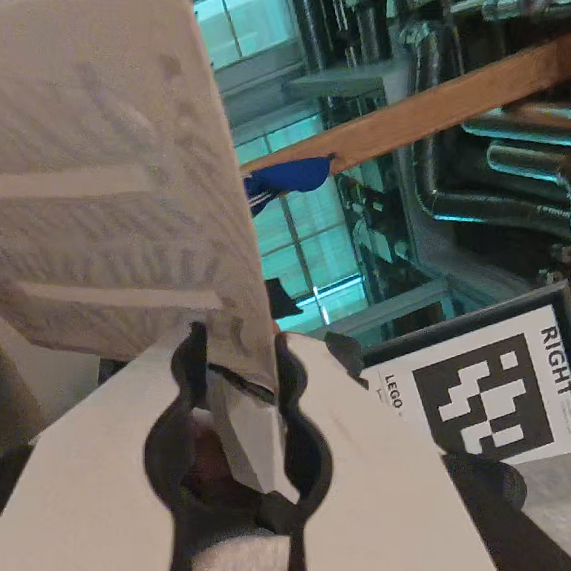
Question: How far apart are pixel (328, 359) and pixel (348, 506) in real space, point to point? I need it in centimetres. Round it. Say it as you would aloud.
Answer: four centimetres

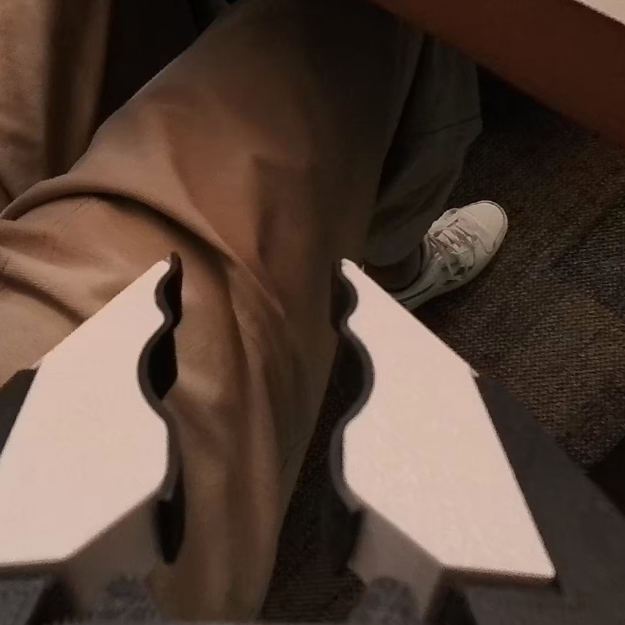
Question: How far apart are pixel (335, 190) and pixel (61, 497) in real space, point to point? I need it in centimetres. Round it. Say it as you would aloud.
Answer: nineteen centimetres

